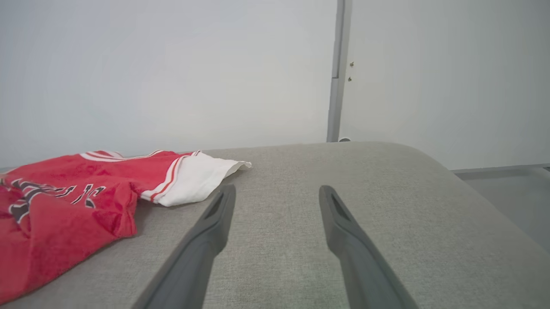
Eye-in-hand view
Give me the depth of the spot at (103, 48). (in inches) Depth: 17.8 inches.
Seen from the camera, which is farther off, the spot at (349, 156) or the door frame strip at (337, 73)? The door frame strip at (337, 73) sits farther back.
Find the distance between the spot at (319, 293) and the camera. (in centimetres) Estimated at 17.7 centimetres.
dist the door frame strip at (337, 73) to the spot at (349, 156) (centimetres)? approx 26.8 centimetres
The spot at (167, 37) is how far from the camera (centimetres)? Estimated at 45.1 centimetres.
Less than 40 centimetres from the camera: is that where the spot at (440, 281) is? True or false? True.
